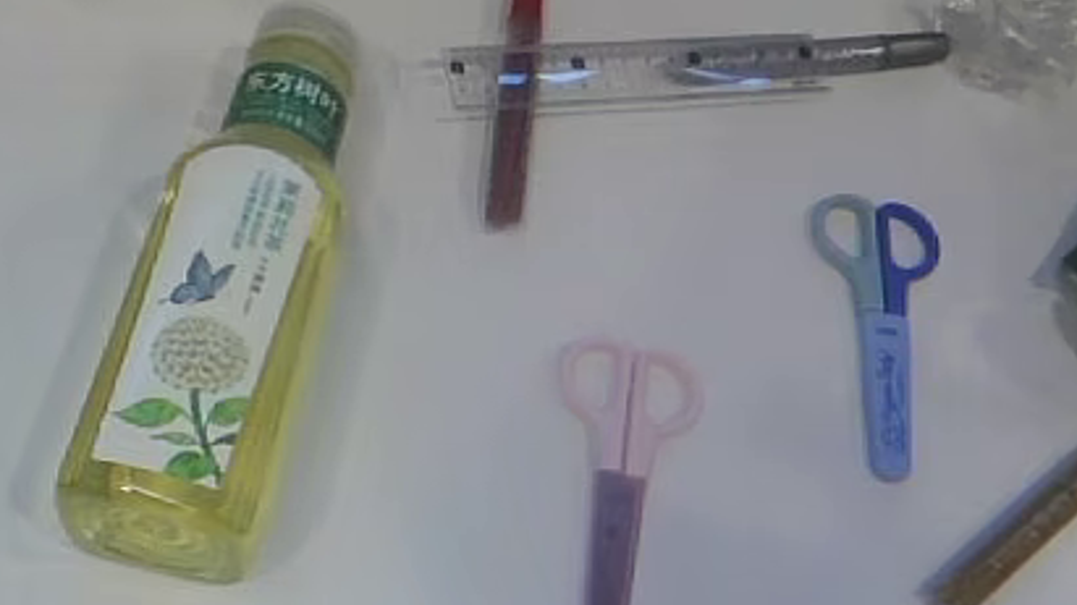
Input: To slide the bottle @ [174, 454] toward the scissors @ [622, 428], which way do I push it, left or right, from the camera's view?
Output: right
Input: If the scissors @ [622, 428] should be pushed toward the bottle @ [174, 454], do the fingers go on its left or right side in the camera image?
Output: right
